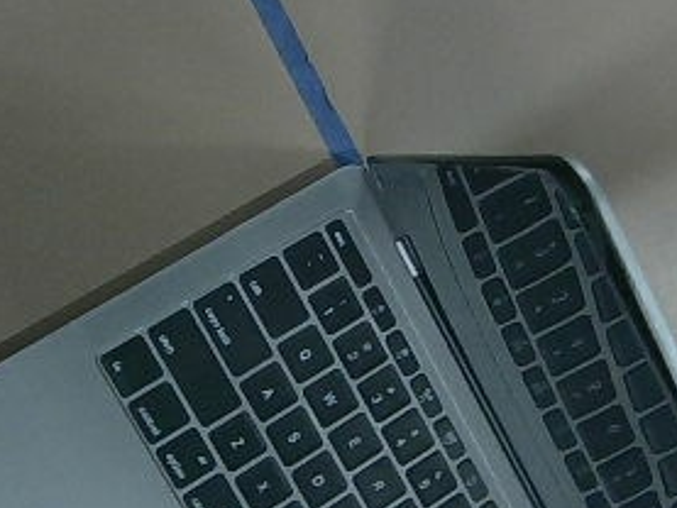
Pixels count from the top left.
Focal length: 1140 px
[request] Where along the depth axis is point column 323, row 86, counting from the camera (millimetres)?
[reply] Looking through the camera, point column 323, row 86 is about 419 mm away.
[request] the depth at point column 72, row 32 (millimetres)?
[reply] The scene depth at point column 72, row 32 is 392 mm.
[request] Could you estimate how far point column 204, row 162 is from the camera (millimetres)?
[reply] Judging by eye, point column 204, row 162 is 406 mm from the camera.
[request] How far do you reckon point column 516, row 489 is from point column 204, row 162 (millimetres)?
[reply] In the real scene, point column 516, row 489 and point column 204, row 162 are separated by 174 mm, point to point.
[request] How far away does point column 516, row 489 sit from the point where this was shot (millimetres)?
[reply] The depth of point column 516, row 489 is 439 mm.
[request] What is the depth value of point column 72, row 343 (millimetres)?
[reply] The scene depth at point column 72, row 343 is 390 mm.
